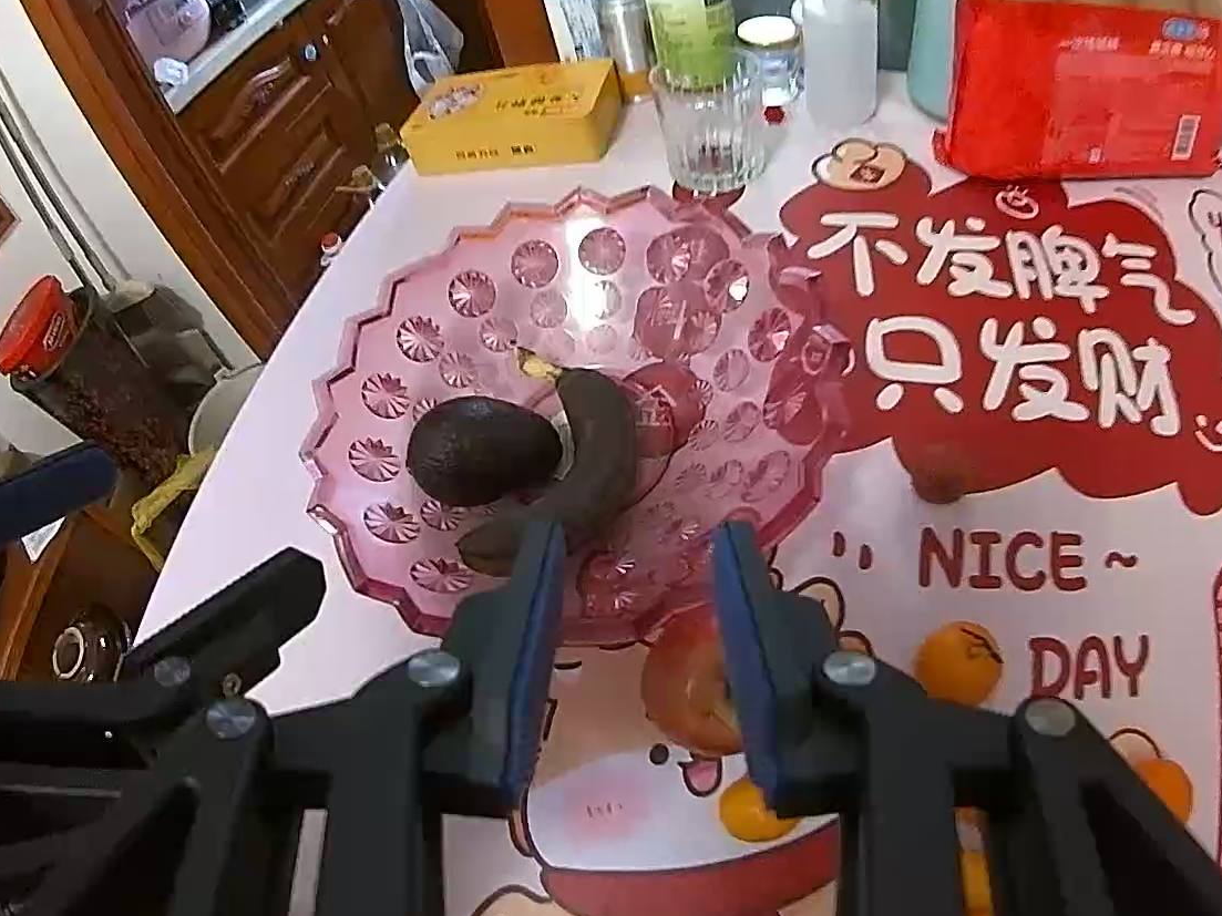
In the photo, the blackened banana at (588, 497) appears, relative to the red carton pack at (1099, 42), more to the left.
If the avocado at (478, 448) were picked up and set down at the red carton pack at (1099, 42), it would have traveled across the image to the right.
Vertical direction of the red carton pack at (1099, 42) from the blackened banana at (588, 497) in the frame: up
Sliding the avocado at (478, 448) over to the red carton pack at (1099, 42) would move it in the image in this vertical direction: up.
